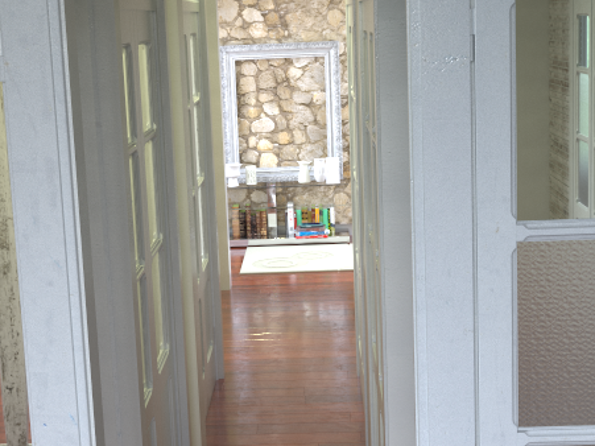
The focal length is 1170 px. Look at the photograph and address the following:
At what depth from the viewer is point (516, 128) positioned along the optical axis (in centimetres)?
231

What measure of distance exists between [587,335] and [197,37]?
4.25m

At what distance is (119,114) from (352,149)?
3.00 meters

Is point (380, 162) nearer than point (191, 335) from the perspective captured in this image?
Yes

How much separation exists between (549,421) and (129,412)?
1.63m

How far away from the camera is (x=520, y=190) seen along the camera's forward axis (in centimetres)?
234

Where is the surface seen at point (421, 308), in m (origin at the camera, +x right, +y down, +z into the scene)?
(0.25, 0.17, 2.37)

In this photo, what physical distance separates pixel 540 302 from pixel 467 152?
35 centimetres

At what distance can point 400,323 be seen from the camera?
3.60m

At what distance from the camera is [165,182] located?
4697 mm

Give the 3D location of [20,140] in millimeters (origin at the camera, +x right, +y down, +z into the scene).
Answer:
(-551, -164, 2304)

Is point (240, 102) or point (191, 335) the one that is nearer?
point (191, 335)

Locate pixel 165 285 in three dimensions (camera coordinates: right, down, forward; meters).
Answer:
(-0.53, 0.25, 4.68)

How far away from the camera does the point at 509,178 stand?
7.60ft

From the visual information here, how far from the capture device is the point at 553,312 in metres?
2.38

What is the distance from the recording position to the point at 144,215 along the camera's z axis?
4.17 metres

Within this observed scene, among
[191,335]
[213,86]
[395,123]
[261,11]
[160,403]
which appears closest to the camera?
[395,123]

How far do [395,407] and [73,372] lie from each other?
1.49 metres

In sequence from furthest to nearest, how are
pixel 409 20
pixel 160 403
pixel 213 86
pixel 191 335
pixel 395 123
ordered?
pixel 213 86, pixel 191 335, pixel 160 403, pixel 395 123, pixel 409 20

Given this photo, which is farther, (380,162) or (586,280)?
(380,162)

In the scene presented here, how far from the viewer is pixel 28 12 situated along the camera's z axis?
2259 mm

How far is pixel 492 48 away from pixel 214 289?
4.50m

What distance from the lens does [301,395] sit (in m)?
6.38
